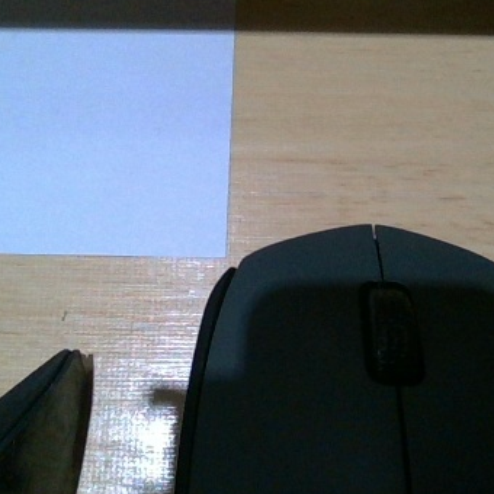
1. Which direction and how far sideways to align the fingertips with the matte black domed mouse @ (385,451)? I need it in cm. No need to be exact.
1 cm to the right
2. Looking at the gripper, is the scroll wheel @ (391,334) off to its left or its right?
right
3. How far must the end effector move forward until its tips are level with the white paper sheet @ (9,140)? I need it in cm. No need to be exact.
4 cm
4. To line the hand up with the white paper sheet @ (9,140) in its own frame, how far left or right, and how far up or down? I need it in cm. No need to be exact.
6 cm to the left, 3 cm up
